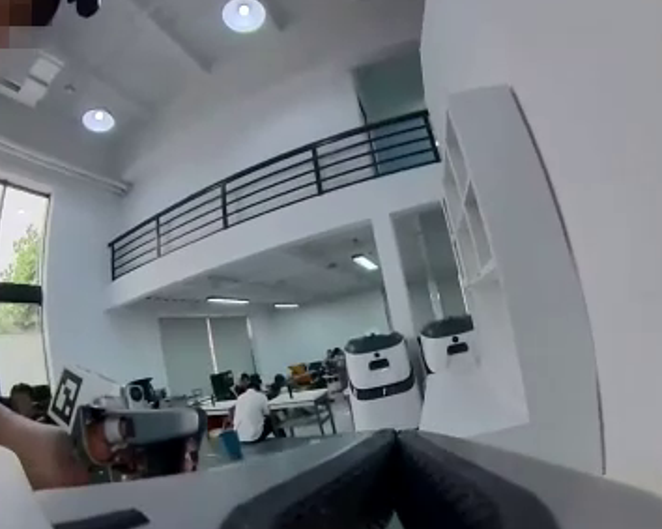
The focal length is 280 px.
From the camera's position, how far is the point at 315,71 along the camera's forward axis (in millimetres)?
4117

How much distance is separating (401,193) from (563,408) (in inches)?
114.14

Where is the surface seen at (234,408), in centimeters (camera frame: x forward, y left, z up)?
(342.3, 132.0, -183.7)

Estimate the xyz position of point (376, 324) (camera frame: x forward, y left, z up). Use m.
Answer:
(6.173, -1.009, -1.344)

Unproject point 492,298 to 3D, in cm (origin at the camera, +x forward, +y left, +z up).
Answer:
(134.4, -86.5, -17.2)

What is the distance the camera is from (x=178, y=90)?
15.963 ft

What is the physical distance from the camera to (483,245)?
3.443 ft

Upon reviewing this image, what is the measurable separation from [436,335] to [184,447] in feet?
6.846

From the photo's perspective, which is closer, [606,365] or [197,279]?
[606,365]

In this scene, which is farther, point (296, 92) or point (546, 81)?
point (296, 92)

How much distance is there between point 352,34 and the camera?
3851 millimetres

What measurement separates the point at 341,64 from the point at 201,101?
2.619m

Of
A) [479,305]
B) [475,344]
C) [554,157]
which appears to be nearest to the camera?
[554,157]

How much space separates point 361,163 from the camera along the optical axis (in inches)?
144.47

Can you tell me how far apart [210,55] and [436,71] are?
437.8 cm

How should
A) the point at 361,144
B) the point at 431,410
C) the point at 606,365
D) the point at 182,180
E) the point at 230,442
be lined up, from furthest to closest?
the point at 182,180
the point at 361,144
the point at 230,442
the point at 431,410
the point at 606,365

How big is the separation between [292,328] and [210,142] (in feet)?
14.057

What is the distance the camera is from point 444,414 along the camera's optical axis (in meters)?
0.940

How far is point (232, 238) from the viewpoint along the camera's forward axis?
398.1 cm

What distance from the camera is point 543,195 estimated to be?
0.736 metres

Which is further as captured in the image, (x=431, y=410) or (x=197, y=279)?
(x=197, y=279)

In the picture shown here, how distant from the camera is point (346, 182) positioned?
146.22 inches

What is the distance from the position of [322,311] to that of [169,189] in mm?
4017
